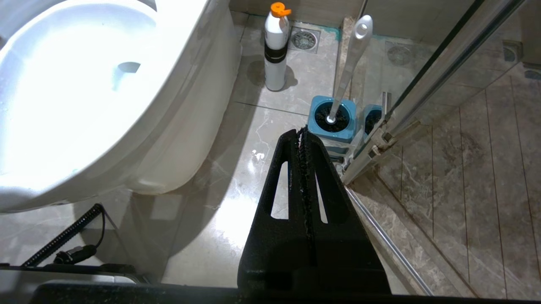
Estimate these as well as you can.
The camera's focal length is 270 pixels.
Operator: What depth would a depth sensor at the camera report for the toilet brush @ (351, 63), in centimetres? No need to be exact.
Robot: 42 centimetres
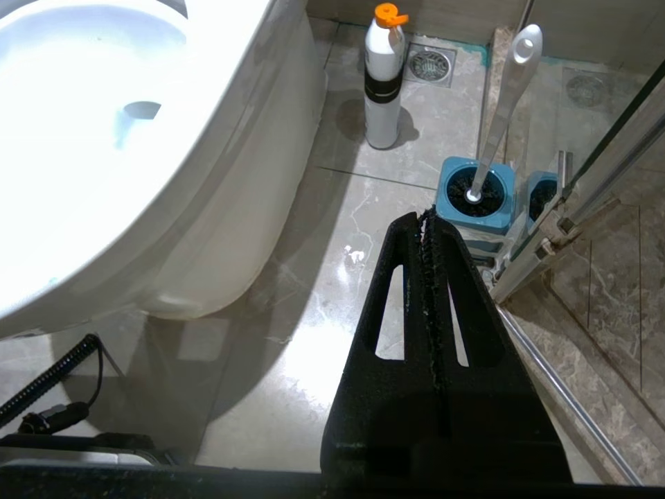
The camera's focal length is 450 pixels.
Operator: What depth would a depth sensor at the camera report for the toilet brush @ (517, 75), in centimetres? No need to be exact.
Robot: 36 centimetres
